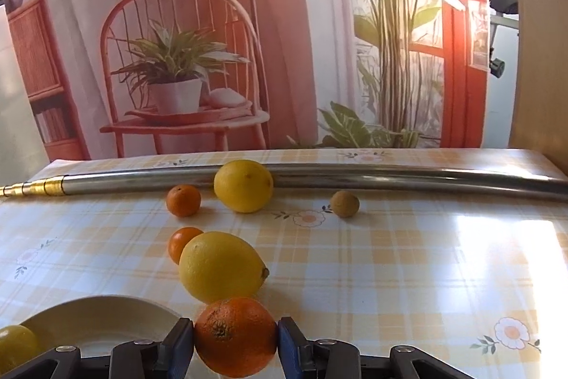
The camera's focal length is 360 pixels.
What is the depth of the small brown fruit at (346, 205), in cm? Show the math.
Real size ≈ 2.9 cm
Endpoints: (331, 197), (357, 211)
Size in the image = √((357 - 331)² + (211 - 197)²) = 30 px
Distance from the camera = focal length × real size / size in the image = 360 × 2.9 / 30 = 34.8 cm
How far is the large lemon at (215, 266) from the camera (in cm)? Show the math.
Real size ≈ 6.0 cm
Endpoints: (179, 272), (261, 259)
Size in the image = √((261 - 179)² + (272 - 259)²) = 83 px
Distance from the camera = focal length × real size / size in the image = 360 × 6.0 / 83 = 26.0 cm
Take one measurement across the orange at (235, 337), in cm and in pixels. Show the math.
Real size ≈ 3.3 cm
Endpoints: (235, 297), (235, 377)
Size in the image = 377 - 297 = 80 px
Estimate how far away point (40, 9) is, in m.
0.709
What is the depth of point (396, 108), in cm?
66.7
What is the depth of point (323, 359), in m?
0.096
